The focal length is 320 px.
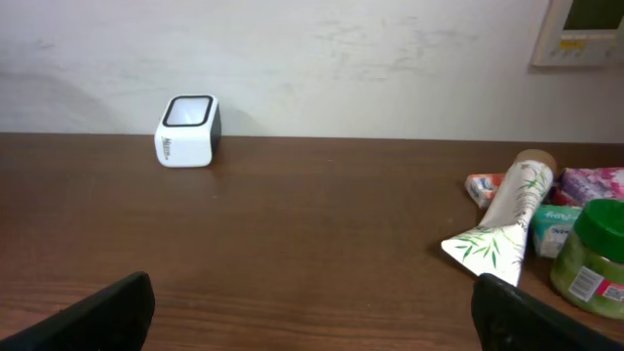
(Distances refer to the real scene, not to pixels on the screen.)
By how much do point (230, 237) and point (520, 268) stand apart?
309 mm

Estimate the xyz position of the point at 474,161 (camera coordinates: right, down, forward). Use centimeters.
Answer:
(28.3, -2.3, 54.0)

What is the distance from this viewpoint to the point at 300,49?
1.844ft

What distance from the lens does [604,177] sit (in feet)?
1.228

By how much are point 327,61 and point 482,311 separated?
1.770 ft

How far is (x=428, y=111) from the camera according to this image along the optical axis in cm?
60.1

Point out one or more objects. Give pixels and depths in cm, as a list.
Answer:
- scanner [187, 131]: 50.7 cm
- white leaf-printed tube [502, 221]: 34.7 cm
- green-lidded jar [593, 258]: 26.0 cm

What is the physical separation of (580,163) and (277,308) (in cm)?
56.9

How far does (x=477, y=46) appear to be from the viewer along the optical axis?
0.540 m

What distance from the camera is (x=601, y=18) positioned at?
0.498 metres

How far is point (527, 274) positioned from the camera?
1.047 ft

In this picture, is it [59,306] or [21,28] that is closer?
[59,306]

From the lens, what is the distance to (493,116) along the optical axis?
23.48 inches

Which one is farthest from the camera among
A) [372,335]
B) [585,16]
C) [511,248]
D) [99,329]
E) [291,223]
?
[585,16]

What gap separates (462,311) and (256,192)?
0.968ft

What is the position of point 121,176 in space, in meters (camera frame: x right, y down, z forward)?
(-0.301, 0.003, 0.505)

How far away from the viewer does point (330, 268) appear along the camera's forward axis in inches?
13.08

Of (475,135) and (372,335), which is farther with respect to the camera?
(475,135)
